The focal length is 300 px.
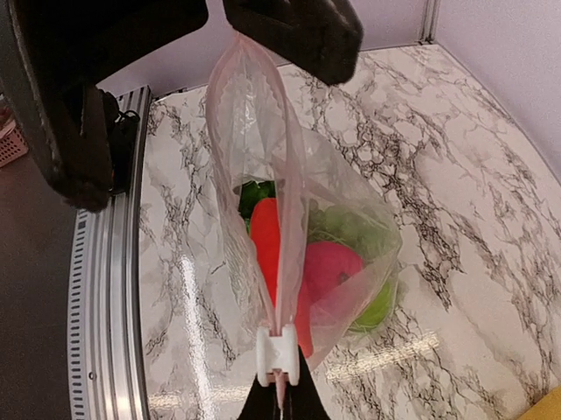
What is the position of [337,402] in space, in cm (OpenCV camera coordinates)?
(7.0, 21.4, 28.0)

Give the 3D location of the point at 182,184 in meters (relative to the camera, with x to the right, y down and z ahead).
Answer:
(-0.145, -0.038, 0.469)

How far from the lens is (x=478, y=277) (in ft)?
1.056

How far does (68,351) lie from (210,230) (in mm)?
291

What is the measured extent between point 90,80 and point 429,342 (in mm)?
381

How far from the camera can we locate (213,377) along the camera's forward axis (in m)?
0.312

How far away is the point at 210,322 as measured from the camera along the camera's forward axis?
13.72 inches

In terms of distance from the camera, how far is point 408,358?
0.292 metres

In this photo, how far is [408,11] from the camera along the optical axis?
0.594 meters

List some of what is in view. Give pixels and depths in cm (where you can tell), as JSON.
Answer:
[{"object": "food", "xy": [333, 264]}, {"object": "little white slider", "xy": [278, 353], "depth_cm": 8.1}, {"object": "zip-top bag", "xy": [254, 122]}]

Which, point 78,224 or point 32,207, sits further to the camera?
point 32,207

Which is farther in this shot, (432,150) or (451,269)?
(432,150)

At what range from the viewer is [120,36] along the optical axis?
3.38 inches

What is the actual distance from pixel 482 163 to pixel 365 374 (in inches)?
14.57

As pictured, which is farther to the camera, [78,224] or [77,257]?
[78,224]

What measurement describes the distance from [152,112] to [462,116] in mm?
617

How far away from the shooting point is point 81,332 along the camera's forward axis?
356mm

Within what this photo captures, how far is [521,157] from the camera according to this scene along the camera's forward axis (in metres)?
0.402
